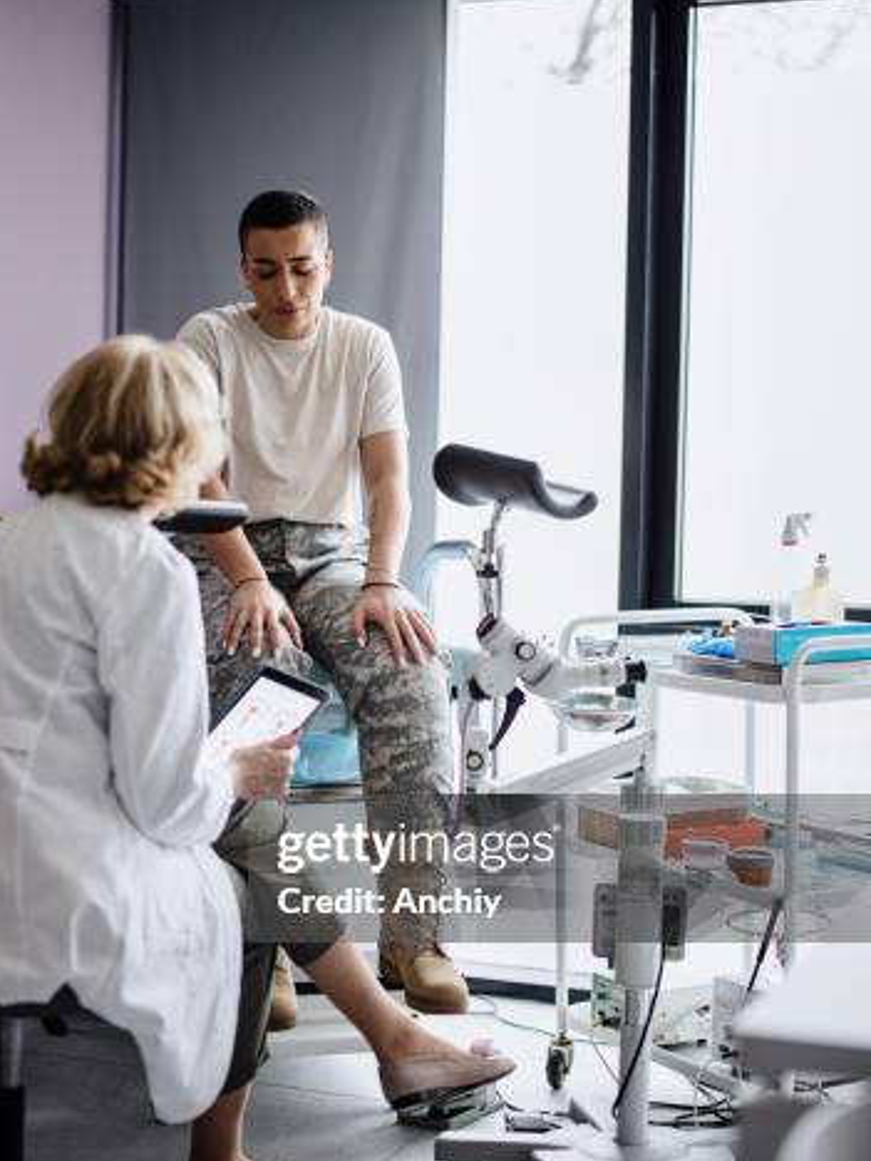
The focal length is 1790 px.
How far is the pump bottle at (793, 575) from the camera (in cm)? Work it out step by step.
Edge pixels: (797, 512), (785, 624)
Actual span ≈ 20.6 cm
Span in the image = √((797 − 785)² + (624 − 512)²) = 113 px
Distance from the camera = focal length × actual span / span in the image = 1790 × 20.6 / 113 = 326.3 cm
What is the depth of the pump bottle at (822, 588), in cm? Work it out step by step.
Edge pixels: (819, 552), (819, 623)
Actual span ≈ 12.4 cm
Span in the image = 623 − 552 = 71 px
Distance from the camera = focal length × actual span / span in the image = 1790 × 12.4 / 71 = 312.6 cm
